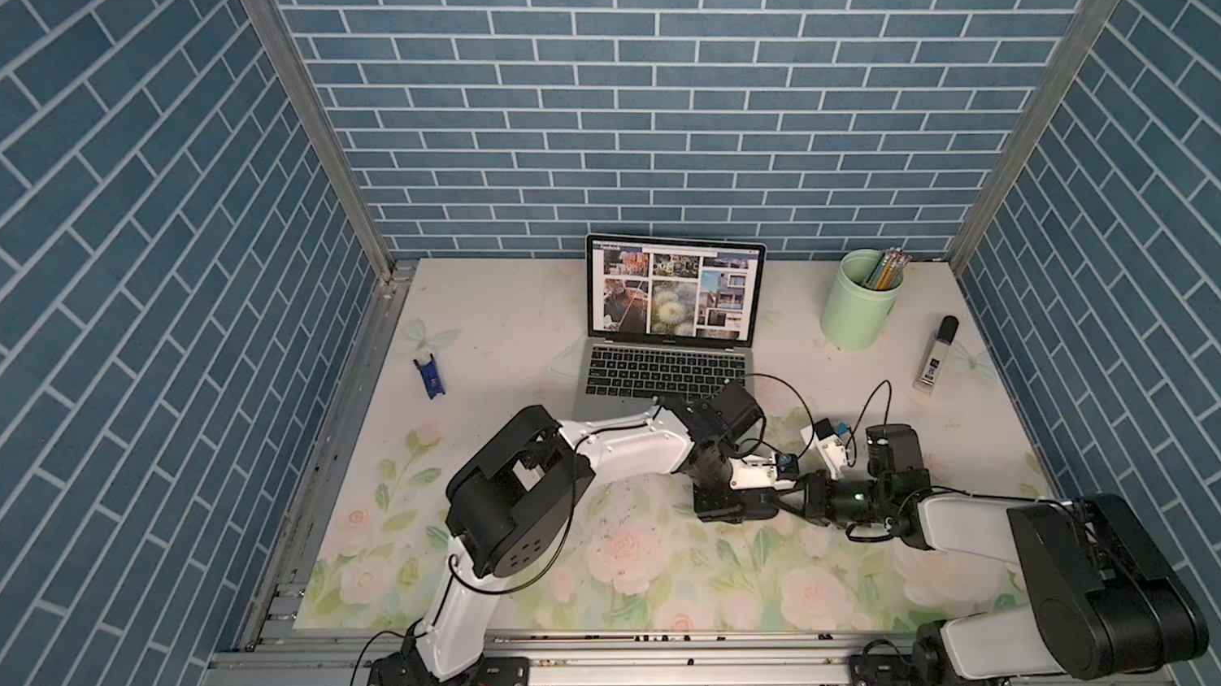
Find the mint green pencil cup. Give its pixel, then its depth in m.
(855, 317), 1.059 m
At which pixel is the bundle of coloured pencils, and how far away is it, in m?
(887, 272), 1.006 m
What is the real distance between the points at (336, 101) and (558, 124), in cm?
36.4
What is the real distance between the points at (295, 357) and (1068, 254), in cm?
123.4
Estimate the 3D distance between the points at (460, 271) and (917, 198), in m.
0.914
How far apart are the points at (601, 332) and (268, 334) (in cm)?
52.2
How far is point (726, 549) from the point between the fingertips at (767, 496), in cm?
9.7
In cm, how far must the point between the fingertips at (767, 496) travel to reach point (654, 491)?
17.0
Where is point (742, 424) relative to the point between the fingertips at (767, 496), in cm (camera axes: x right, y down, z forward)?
-5.6, -12.7, -11.6
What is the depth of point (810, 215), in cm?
117.7
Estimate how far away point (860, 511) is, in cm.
79.0
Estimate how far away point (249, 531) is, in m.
0.846
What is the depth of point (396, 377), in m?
1.059
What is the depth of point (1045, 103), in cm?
96.7
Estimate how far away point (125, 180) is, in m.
0.637
